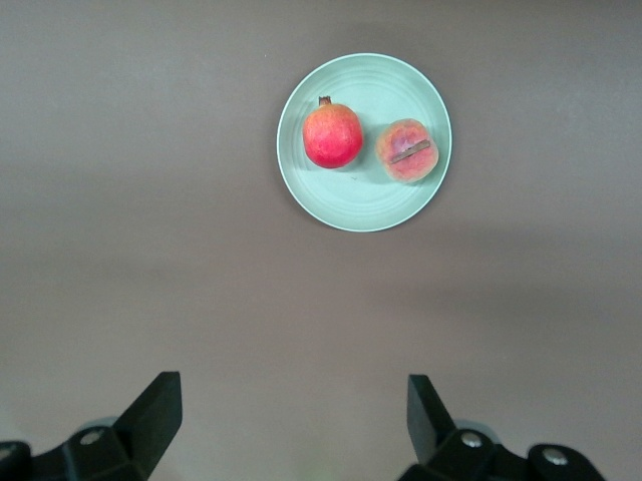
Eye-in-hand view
Are you pointing at the plate at (x=355, y=197) closely enough that the miss is under 4 centimeters? Yes or no?
=> No
On which side, left or right, of the fingers is the pomegranate at (x=333, y=134)?
=> Right
The red-yellow fruit at (x=406, y=149), left or right of the fingertips, and how much in cm?
=> Right 11.3 centimeters
To get the red-yellow fruit at (x=406, y=149) straight ahead of the gripper, up or down in its camera view?
=> Up
